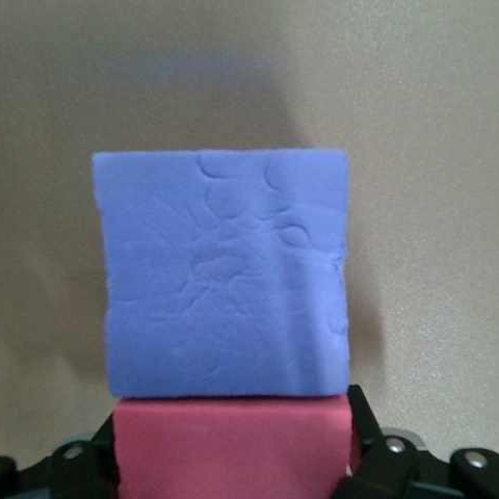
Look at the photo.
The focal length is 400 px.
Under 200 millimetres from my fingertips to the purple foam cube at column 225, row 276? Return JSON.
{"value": true}
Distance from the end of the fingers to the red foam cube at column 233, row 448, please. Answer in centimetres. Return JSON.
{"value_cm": 6.7}
